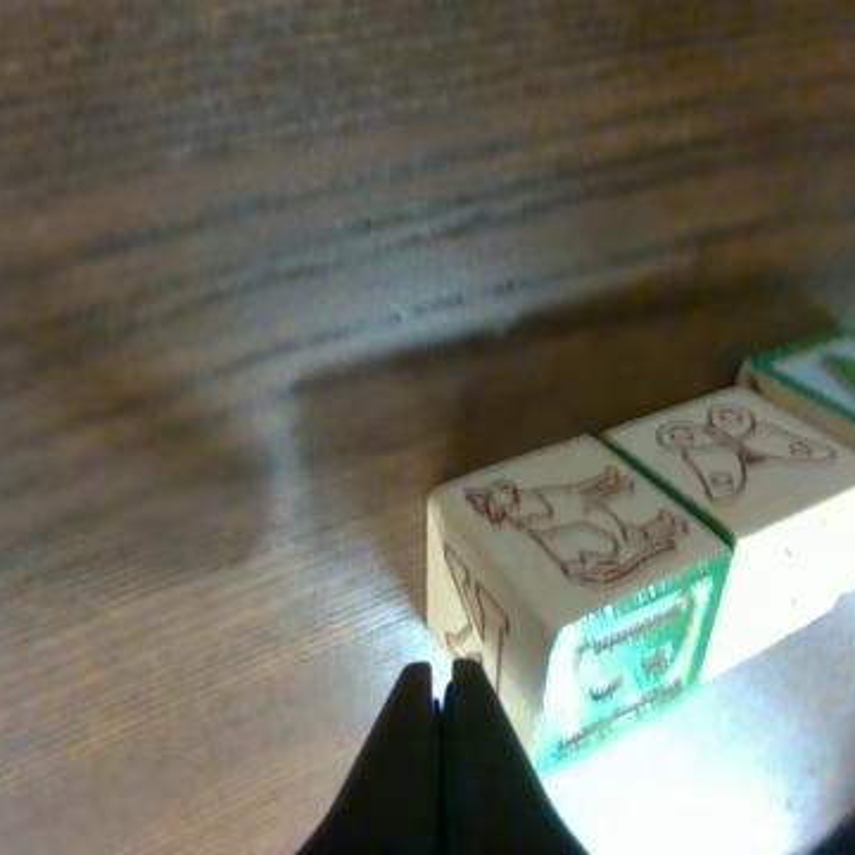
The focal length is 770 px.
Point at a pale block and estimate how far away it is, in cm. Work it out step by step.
Position in the image: (756, 466)
Endpoints: (717, 395), (809, 622)
Size in pixels = sqrt((809 - 717)**2 + (622 - 395)**2) = 245 px
Physical size ~ 3.9 cm
Depth = focal length * physical size / size in pixels = 770 * 3.9 / 245 = 12.3 cm
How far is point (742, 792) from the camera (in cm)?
25.5
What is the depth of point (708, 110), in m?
0.102
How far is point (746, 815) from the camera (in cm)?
27.1
